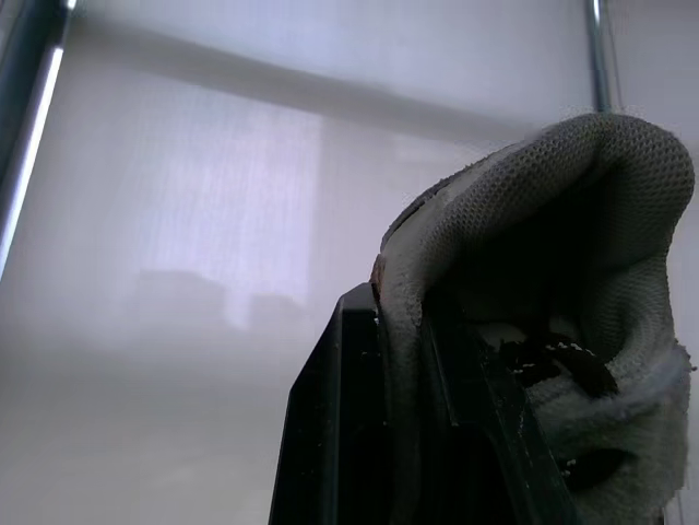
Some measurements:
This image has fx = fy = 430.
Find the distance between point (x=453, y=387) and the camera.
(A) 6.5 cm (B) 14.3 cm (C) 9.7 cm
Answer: A
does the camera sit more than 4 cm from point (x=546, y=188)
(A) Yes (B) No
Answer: A
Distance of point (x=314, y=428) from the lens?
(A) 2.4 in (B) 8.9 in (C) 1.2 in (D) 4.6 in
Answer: A
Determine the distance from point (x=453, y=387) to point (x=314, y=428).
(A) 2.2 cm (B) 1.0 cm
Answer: A
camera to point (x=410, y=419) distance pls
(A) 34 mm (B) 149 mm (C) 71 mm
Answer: C
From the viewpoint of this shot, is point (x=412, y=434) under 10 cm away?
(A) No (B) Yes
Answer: B
